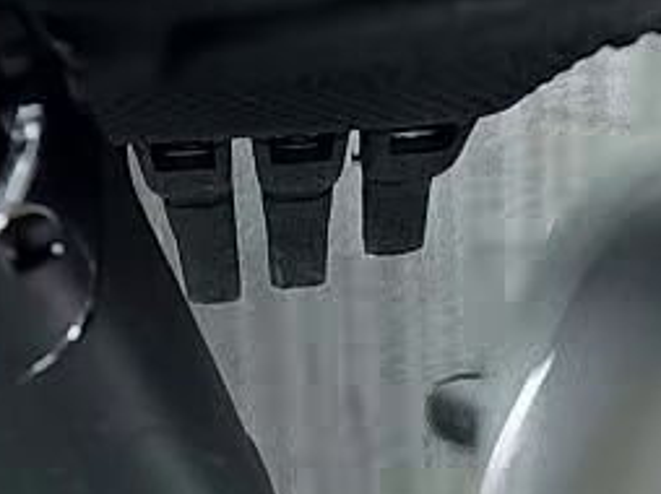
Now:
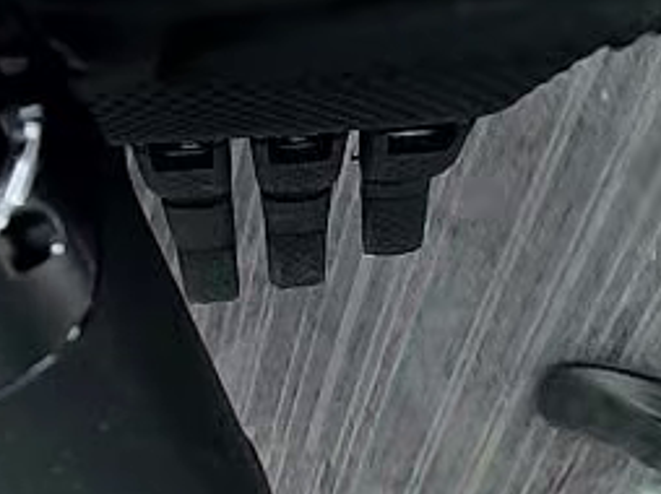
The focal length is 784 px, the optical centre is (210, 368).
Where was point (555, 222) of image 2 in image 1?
[362, 382]
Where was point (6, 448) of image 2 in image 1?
on the gripper
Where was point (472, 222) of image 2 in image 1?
[299, 401]
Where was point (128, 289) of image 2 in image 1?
on the gripper
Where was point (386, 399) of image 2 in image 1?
out of view
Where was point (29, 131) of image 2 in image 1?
on the gripper
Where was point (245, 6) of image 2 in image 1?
on the gripper
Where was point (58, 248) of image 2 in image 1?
on the gripper
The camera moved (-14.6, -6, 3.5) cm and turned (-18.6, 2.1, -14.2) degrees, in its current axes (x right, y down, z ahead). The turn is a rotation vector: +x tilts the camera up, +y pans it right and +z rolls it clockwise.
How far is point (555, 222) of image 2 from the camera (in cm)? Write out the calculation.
In image 1: (362, 382)
Lens distortion: small
Without the rotation = (362, 382) rotated by (18.6, -2.1, 14.2) degrees = (362, 159)
Disparity in x = 362 − 555 = -193 px
Pixels from centre = 362 − 210 = 152 px
Depth = (focal length × move right − pixels from centre × move ahead) / disparity = (784 × (-14.6) − 152 × 3.5) / (-193) = (-11446.4 − 532) / (-193) = -11978.4 / (-193) = 62.1 cm
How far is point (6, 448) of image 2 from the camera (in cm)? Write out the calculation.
In image 1: it moves with the camera, so can't triangulate
Depth by eye ≈ 6.5 cm
